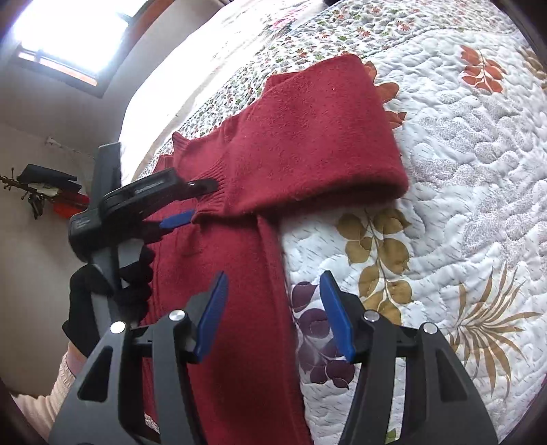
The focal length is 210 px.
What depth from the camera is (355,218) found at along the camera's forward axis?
150 mm

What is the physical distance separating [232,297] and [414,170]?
0.675 ft

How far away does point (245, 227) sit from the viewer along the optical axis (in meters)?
0.21

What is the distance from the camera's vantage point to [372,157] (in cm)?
11.6

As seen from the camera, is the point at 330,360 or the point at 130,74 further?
the point at 130,74

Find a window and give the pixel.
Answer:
(68,38)

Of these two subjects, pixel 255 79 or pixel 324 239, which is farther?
pixel 255 79

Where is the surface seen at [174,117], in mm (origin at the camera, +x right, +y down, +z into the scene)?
(-260, -278, 448)

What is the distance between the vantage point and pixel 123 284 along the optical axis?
154 millimetres

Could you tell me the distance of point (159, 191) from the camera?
0.17 m

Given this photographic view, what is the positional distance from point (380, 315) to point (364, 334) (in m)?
0.01

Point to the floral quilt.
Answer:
[462,205]

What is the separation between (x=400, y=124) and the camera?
142 millimetres

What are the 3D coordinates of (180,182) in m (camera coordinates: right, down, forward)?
(-0.090, -0.040, 0.185)

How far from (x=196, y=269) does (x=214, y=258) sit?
0.04 m

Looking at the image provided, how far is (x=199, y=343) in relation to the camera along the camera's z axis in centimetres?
6.6

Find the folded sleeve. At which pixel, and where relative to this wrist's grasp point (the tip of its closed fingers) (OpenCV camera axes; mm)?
(308, 144), offset (25, -98, 21)

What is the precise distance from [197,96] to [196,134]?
0.15 meters

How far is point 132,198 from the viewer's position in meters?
0.15

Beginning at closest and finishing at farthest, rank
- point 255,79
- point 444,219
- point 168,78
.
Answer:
point 444,219, point 255,79, point 168,78
